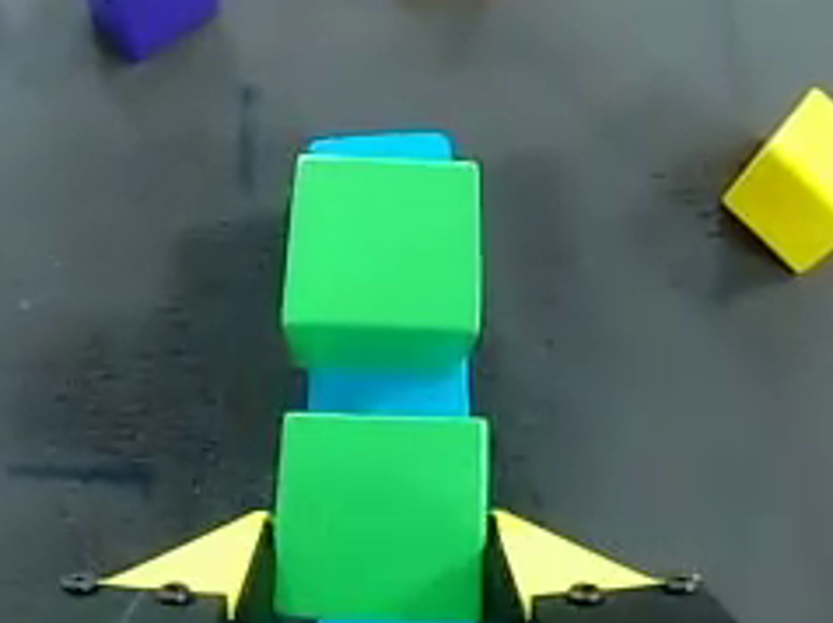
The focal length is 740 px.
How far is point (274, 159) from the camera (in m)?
0.188
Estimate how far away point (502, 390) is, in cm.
16.6
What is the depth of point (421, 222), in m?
0.117
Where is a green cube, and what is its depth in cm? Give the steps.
Position in the image: (386, 491)
Edges: (274, 515), (484, 520)
Size in pixels = sqrt((484 - 274)**2 + (520 - 515)**2) = 210 px
Physical size ~ 2.9 cm
Depth = focal length * physical size / size in pixels = 740 * 2.9 / 210 = 10.2 cm
